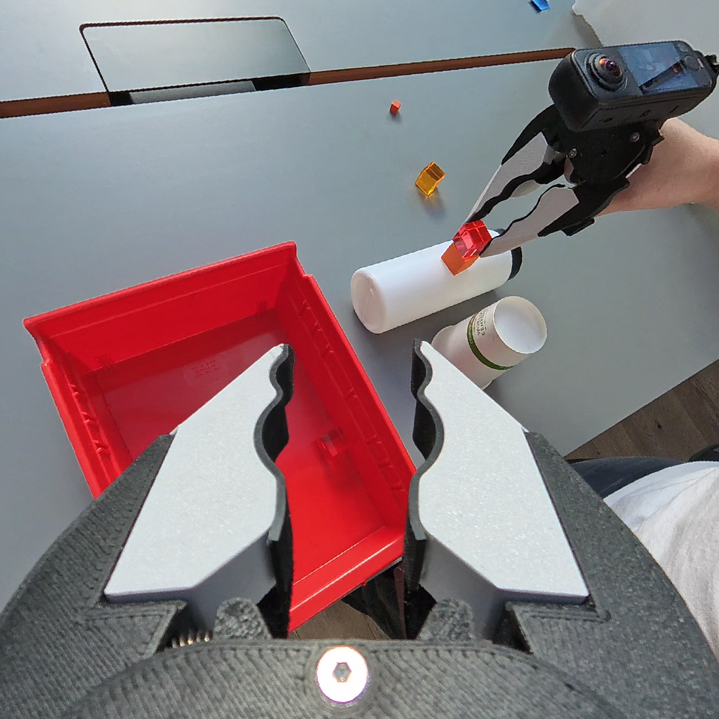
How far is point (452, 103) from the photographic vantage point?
65.3 cm

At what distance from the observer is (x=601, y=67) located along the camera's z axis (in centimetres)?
26.4

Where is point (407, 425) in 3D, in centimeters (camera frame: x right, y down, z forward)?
(5.4, 7.6, 46.3)

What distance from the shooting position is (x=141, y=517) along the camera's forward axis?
73 mm

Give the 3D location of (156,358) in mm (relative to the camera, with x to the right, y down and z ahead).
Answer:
(-197, 1, 401)

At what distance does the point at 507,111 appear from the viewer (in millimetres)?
687

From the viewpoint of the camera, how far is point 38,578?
62mm

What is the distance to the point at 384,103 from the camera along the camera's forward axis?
0.611 m

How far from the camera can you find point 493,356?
422 millimetres

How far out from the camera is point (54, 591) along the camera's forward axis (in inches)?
2.38

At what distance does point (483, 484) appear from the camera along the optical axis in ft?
0.260

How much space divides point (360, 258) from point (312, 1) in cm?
40.8

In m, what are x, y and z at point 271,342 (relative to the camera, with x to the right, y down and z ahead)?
(-0.094, -0.016, 0.444)

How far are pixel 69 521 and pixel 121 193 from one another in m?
0.331
